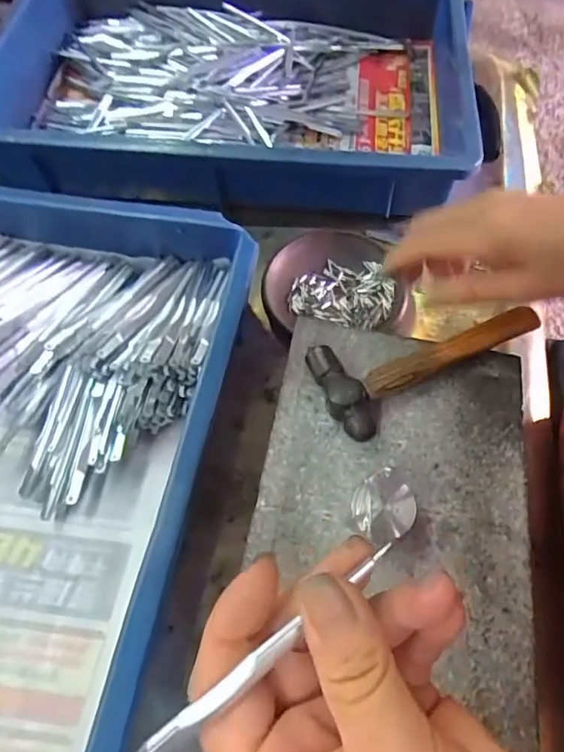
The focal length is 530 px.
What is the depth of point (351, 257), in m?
0.42
